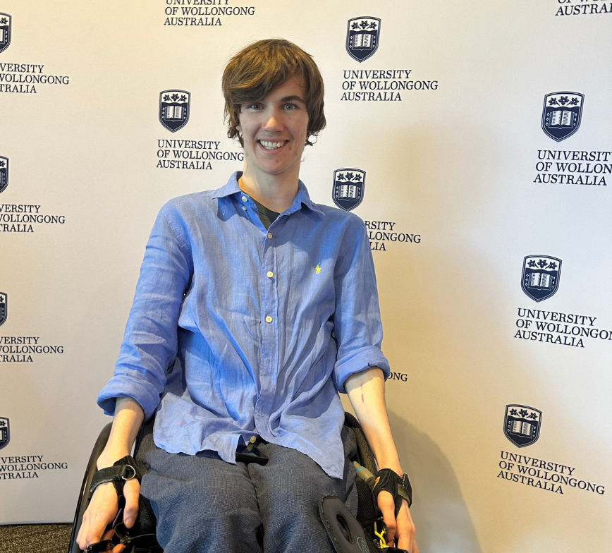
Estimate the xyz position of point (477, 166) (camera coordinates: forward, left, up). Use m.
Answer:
(1.76, -0.56, 0.36)

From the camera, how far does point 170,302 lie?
122 cm

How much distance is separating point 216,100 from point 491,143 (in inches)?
36.6

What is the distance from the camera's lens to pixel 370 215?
189 cm

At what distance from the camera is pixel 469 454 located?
1894 mm

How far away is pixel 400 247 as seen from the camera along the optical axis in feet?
6.18

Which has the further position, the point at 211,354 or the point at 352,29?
the point at 352,29

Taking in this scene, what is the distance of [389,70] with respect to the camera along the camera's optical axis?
1.80 metres

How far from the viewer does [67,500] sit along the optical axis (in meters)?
2.03

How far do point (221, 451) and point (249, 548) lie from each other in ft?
0.64

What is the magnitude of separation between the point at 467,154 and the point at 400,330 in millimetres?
637

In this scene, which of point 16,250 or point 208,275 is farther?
point 16,250

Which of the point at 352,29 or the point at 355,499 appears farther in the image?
the point at 352,29

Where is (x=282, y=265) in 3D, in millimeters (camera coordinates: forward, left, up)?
(1291, 56, 26)

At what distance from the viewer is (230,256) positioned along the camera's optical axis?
1274 mm

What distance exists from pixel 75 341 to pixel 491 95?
5.39ft

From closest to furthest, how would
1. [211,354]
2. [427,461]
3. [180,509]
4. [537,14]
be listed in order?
[180,509], [211,354], [537,14], [427,461]

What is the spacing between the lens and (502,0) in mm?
1675

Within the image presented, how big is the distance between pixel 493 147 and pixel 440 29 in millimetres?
412

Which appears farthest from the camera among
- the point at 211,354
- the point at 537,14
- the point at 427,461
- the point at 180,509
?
the point at 427,461

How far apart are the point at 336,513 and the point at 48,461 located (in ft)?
4.84

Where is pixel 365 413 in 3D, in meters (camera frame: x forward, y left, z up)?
(1.29, -0.14, -0.33)

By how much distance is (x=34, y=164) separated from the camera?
185 cm
